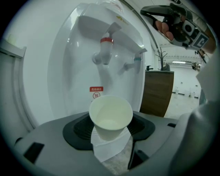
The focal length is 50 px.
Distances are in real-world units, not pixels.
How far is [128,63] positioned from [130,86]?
90 mm

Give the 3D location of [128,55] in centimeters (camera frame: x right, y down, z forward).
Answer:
(6.7, -12.1, 17.1)

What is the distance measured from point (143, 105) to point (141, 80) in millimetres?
644

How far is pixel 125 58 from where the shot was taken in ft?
0.546

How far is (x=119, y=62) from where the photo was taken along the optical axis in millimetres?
157

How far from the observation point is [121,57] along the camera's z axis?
15.8 cm

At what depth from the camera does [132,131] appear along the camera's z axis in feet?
0.206

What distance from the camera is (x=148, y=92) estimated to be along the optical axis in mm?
591

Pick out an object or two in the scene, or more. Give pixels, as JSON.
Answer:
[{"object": "blue tap", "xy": [134, 62]}, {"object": "cup", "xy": [110, 117]}, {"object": "red tap", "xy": [104, 52]}]

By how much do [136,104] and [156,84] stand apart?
0.540m

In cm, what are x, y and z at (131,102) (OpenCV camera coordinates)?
(9.4, 6.4, 21.2)

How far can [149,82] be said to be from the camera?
1.869 feet

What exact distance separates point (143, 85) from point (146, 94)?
0.559 m

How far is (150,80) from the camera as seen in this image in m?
0.560

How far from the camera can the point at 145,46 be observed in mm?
879
